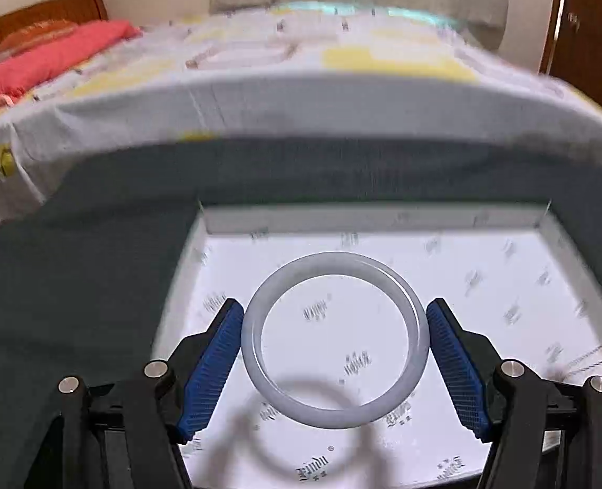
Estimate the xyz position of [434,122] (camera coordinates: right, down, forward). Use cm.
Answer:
(19.3, -17.8, 42.3)

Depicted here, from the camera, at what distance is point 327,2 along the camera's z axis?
1.344 m

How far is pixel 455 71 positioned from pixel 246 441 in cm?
56.0

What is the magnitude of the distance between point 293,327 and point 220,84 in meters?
0.386

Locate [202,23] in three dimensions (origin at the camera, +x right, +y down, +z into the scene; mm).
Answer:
(-466, -953, 1141)

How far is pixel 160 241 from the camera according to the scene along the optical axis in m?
0.284

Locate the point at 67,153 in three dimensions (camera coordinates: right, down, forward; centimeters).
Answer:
(-46.2, -16.4, 49.5)

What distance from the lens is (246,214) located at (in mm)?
267

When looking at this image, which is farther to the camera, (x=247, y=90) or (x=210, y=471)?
(x=247, y=90)

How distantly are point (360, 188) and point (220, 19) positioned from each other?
1339 millimetres

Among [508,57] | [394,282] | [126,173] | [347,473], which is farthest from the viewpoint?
[508,57]

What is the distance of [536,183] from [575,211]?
2.71 inches

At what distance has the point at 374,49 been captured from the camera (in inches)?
21.32

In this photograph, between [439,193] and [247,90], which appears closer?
[439,193]

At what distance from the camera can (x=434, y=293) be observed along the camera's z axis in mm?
227

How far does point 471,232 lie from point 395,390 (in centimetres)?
21.6

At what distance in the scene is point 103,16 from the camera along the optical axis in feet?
4.578

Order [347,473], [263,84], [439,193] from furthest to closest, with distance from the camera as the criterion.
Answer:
1. [263,84]
2. [439,193]
3. [347,473]

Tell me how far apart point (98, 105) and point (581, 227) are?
75.7cm

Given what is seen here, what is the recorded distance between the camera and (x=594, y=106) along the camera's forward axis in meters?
0.432

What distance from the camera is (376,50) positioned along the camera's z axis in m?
0.533

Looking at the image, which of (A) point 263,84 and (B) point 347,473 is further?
(A) point 263,84

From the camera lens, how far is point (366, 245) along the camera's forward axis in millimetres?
264
